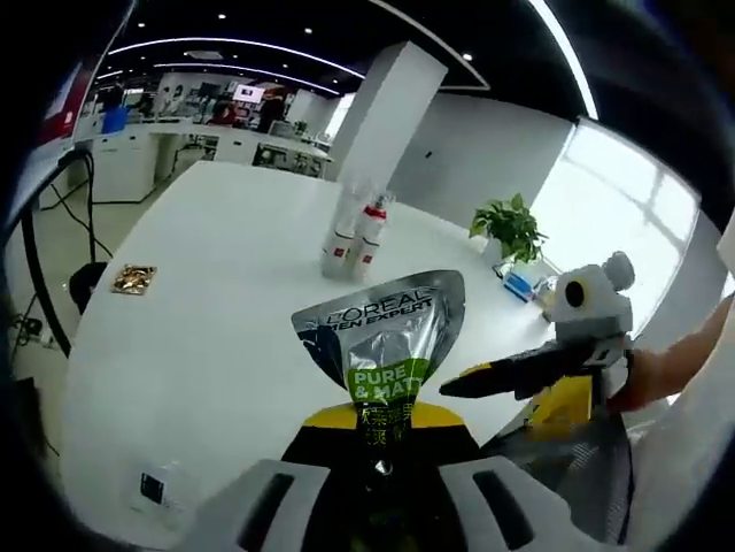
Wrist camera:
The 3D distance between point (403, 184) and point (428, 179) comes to 18 inches.
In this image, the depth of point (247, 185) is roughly 24 inches.
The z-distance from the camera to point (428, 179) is 122 inches.
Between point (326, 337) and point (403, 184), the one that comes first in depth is point (326, 337).
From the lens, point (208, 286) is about 10 inches away.
